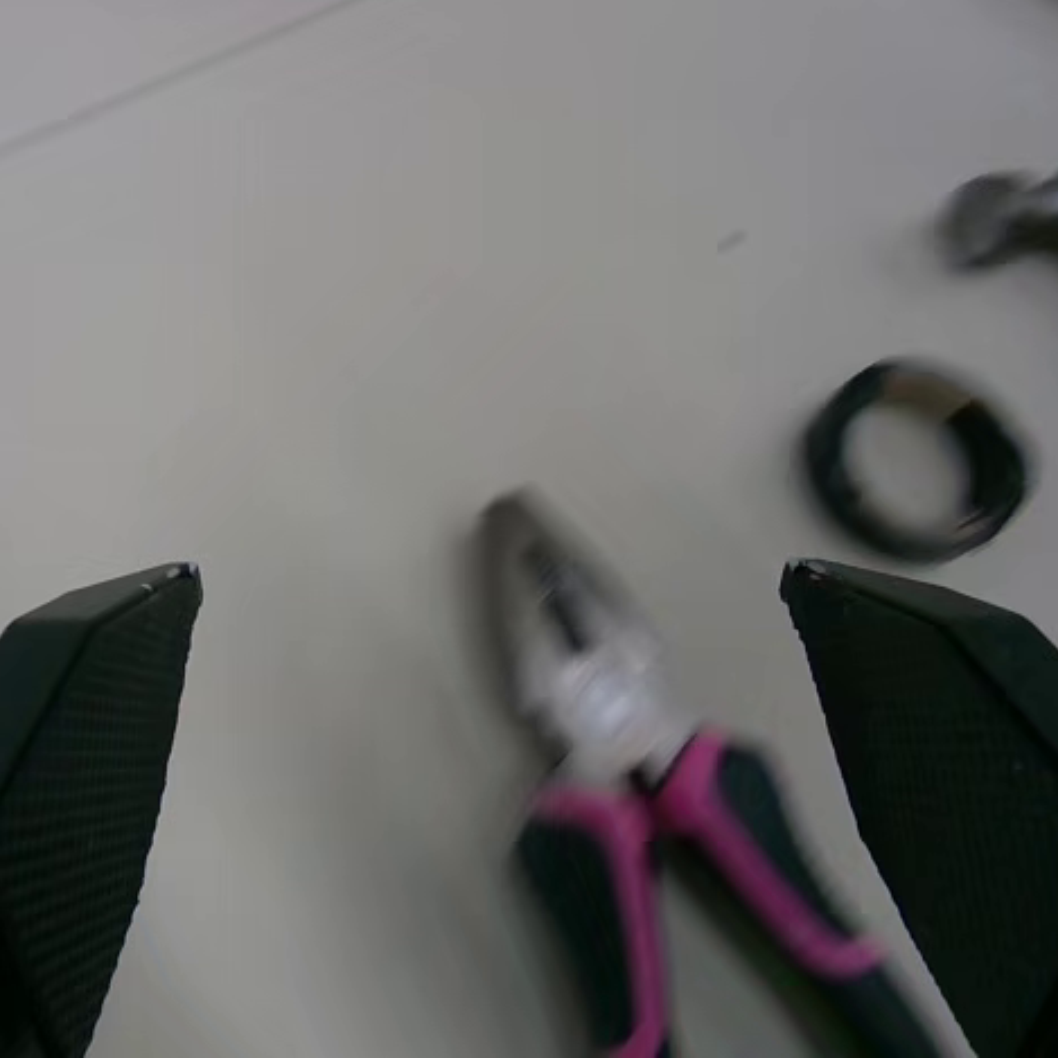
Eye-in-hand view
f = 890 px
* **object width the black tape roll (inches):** 1.6
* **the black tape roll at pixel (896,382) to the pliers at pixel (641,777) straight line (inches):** 4.1
